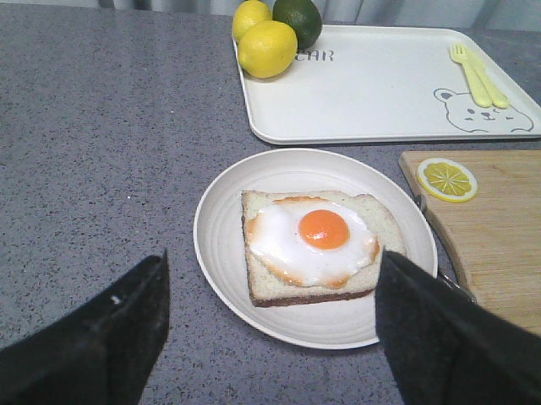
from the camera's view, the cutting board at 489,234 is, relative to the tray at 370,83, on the right.
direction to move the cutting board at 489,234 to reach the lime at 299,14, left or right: left
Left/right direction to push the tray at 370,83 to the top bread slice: left.
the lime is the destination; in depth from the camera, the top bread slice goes farther
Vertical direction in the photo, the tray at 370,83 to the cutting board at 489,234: down.
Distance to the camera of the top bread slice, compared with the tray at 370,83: closer.
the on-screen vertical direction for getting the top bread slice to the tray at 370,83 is up
